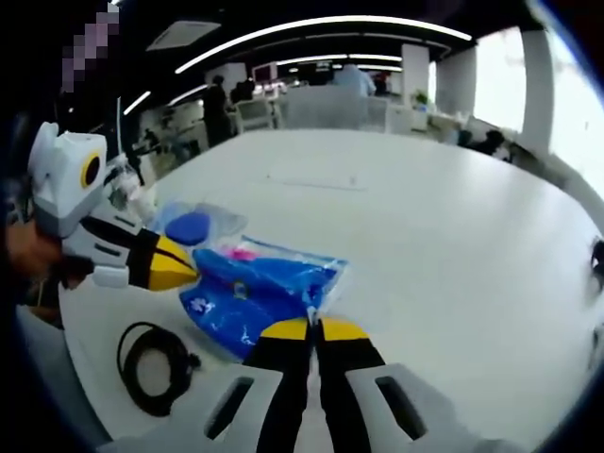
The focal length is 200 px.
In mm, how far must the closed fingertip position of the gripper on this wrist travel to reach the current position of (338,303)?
76

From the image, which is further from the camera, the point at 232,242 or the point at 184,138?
the point at 184,138

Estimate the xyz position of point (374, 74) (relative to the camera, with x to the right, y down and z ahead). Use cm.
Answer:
(173.3, -424.4, 401.6)

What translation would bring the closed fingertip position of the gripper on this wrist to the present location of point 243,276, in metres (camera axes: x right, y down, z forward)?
(-0.064, -0.018, 0.022)

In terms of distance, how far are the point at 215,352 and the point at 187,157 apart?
4.910 metres

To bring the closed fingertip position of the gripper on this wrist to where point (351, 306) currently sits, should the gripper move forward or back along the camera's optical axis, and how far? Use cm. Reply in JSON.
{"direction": "forward", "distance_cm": 6.7}

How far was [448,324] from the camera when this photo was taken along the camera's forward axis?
157mm

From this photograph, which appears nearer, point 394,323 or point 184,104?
point 394,323

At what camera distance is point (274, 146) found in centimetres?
68.2

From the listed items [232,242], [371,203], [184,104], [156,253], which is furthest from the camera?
[184,104]

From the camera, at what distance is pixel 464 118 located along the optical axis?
6.752 feet

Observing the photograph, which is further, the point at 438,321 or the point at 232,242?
the point at 232,242

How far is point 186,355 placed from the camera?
0.471 ft

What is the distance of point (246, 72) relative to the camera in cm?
406.5

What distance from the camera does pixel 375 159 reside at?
514 millimetres

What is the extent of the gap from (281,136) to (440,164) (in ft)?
2.119

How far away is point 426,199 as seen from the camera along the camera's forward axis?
340 millimetres

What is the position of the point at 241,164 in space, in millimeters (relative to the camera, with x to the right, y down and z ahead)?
(-211, -199, 562)

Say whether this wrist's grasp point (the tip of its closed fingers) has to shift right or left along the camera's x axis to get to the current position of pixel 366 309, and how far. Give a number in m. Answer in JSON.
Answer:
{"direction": "right", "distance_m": 0.047}

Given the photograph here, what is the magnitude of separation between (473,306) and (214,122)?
3824mm

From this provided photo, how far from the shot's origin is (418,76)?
11.452ft

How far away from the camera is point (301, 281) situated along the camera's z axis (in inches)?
5.52

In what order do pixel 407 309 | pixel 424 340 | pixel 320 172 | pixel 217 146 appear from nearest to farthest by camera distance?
pixel 424 340 → pixel 407 309 → pixel 320 172 → pixel 217 146

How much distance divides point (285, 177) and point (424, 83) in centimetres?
570.3

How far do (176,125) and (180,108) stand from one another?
500mm

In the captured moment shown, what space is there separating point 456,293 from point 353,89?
3.876 feet

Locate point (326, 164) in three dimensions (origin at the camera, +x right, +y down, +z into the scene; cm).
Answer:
(4.0, -16.7, 49.2)
